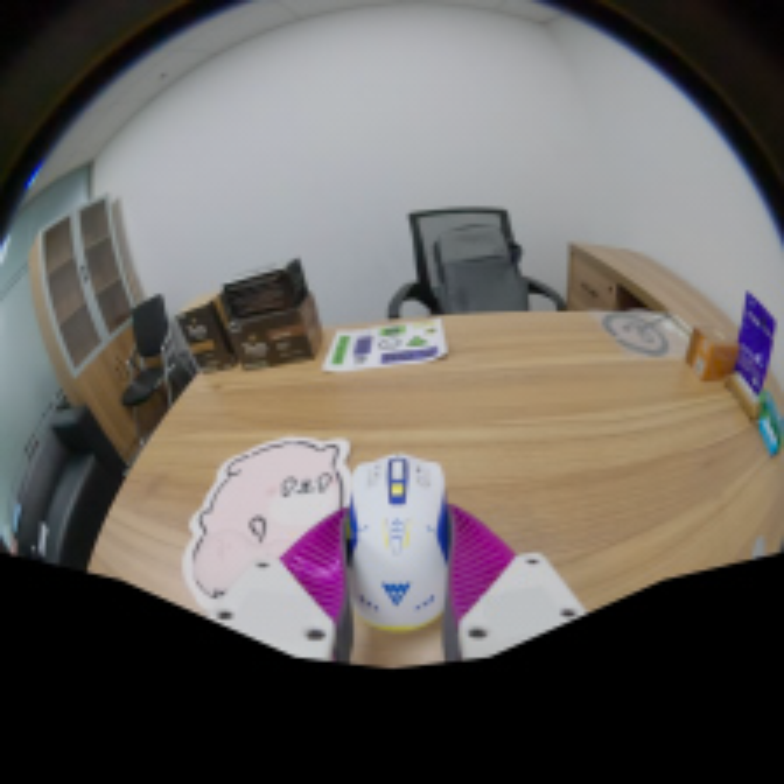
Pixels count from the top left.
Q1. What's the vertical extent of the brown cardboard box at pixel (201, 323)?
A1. 0.141 metres.

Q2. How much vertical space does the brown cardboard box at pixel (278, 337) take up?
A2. 0.087 metres.

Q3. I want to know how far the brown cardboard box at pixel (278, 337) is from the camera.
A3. 0.498 metres.

